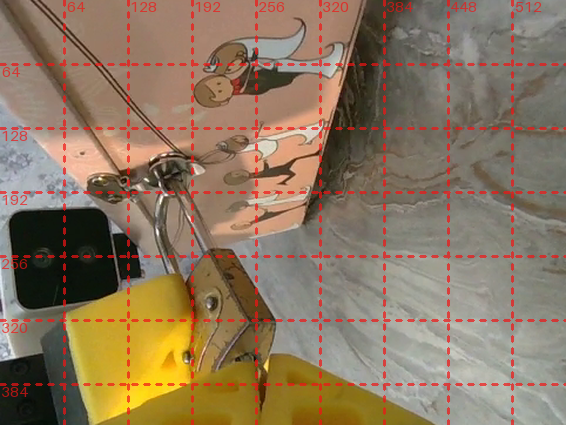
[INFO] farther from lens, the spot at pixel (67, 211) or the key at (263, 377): The spot at pixel (67, 211)
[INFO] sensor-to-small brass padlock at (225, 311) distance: 0.10 m
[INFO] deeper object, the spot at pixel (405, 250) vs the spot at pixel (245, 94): The spot at pixel (405, 250)
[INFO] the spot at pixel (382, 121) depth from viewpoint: 0.16 m
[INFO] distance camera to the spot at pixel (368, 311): 0.20 m
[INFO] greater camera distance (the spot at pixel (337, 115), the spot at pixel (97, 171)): The spot at pixel (337, 115)
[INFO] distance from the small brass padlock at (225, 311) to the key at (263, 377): 0.02 m
